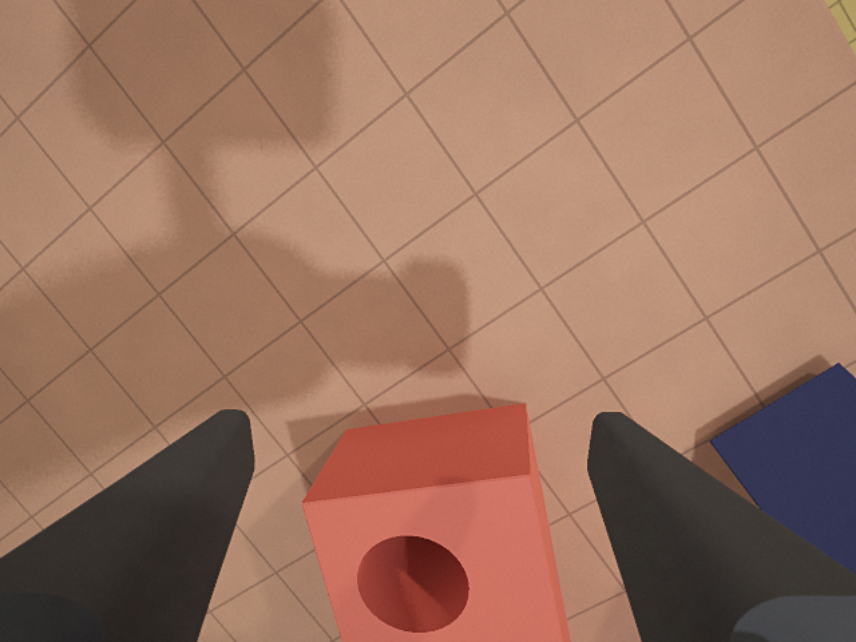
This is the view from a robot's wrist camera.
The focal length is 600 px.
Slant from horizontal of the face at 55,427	0°
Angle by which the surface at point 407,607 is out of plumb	0°
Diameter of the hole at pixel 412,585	3.2 cm
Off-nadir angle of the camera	17°
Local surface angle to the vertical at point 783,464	29°
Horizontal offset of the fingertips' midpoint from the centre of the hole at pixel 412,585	6.5 cm
